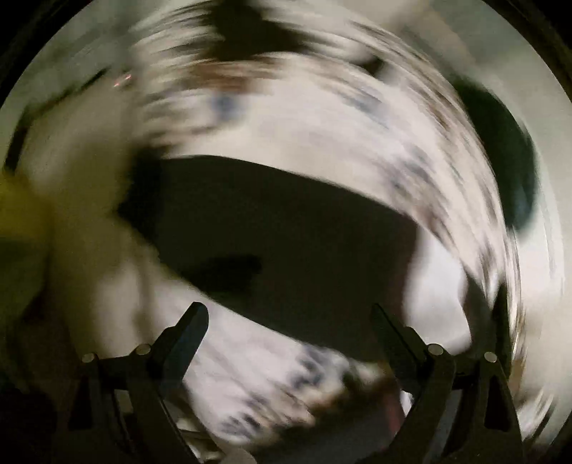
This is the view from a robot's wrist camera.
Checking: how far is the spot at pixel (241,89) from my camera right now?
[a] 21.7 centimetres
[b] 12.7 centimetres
[a] 21.7 centimetres
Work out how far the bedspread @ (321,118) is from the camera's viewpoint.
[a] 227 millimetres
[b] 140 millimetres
[a] 227 millimetres
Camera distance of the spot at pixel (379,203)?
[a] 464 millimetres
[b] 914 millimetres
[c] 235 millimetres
[c] 235 millimetres
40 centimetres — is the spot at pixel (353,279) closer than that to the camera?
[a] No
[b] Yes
[b] Yes
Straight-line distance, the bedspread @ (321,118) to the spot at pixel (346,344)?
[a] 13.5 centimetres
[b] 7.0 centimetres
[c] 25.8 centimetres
[c] 25.8 centimetres
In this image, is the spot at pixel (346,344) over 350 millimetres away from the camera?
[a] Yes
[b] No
[b] No
